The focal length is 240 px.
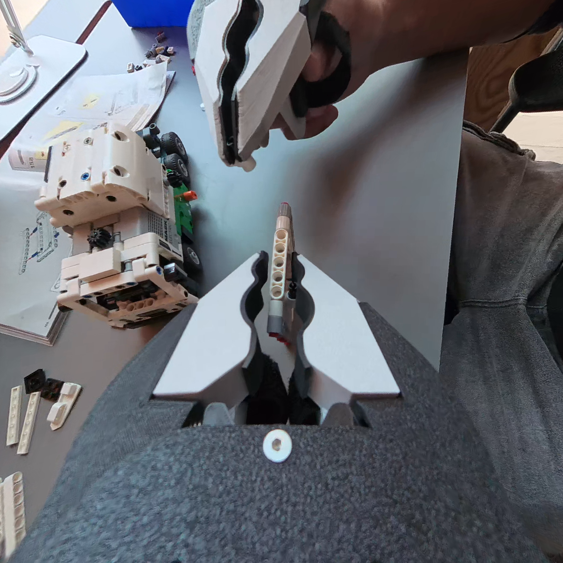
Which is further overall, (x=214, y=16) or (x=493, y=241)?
(x=493, y=241)

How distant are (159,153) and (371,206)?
23.1cm

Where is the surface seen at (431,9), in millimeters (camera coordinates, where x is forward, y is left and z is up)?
(199, -127, 229)

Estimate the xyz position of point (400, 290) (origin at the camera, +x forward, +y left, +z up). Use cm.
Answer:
(19.3, -9.8, -0.8)

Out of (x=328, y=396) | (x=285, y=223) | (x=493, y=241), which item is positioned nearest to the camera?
(x=328, y=396)

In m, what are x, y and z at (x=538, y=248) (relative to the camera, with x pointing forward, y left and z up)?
(0.305, -0.332, 0.043)

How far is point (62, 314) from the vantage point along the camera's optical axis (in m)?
0.236

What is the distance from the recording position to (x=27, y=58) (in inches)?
15.78

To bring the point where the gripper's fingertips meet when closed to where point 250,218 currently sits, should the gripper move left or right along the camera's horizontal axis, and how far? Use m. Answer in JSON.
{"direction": "left", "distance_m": 0.032}

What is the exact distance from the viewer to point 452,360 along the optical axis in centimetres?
31.3

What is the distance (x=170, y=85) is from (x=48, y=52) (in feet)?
0.907

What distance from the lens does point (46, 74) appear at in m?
0.381

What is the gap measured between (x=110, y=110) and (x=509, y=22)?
0.458m

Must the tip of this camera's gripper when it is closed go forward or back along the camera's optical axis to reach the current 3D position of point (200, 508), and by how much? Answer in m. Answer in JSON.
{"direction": "back", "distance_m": 0.111}

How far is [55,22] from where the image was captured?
44.0 cm

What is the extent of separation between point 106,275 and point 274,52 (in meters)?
0.154

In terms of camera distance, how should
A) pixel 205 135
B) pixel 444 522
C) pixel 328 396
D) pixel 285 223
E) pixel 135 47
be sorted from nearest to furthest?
pixel 444 522 → pixel 328 396 → pixel 285 223 → pixel 205 135 → pixel 135 47

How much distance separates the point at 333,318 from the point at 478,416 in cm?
32.3

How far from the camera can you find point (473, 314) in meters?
0.331

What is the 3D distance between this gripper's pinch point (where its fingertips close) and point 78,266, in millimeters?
138

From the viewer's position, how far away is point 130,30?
0.389 metres

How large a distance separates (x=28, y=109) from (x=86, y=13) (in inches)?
9.47

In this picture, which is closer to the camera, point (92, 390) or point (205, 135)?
point (92, 390)

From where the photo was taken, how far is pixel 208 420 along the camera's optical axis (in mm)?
58

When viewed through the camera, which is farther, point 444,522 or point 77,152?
point 77,152

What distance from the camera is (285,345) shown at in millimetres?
195

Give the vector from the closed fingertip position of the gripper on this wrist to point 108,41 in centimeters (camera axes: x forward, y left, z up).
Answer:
(23.7, 28.5, 38.2)
